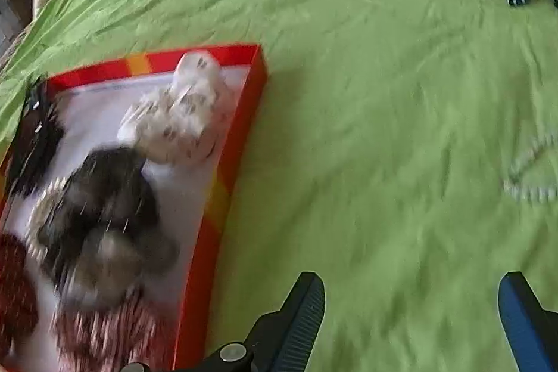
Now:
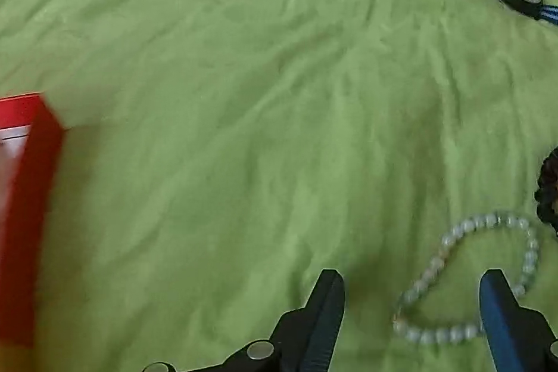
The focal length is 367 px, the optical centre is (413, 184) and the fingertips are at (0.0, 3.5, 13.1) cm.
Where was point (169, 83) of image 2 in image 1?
[353, 49]
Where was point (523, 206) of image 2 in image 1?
out of view
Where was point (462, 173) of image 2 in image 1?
[543, 109]
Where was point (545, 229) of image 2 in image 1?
out of view
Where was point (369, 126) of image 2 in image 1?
[488, 77]
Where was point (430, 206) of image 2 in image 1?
[525, 122]
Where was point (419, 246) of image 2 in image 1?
[519, 142]
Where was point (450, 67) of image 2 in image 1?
[534, 53]
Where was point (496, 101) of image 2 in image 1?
out of view
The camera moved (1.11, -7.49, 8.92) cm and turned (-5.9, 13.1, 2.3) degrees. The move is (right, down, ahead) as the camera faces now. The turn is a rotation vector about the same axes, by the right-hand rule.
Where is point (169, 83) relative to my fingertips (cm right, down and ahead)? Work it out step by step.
Same point in image 1: (353, 49)
Lens distortion: too large to triangulate
Depth by eye: about 14.1 cm
Right of the camera: about -11.6 cm
Down from the camera: about -4.8 cm
Offset = (right, down, depth) - fingertips = (-11.6, -4.8, 14.1) - (0.0, 3.5, 13.1) = (-11.6, -8.3, 1.0) cm
Between the fingers? no
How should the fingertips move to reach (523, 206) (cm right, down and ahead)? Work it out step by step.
Same point in image 1: out of view, so can't triangulate
Depth by eye: about 15.9 cm
Right of the camera: about 5.0 cm
Down from the camera: about 1.0 cm
Offset = (right, down, depth) - fingertips = (5.0, 1.0, 15.9) - (0.0, 3.5, 13.1) = (5.0, -2.5, 2.8) cm
Between the fingers? no
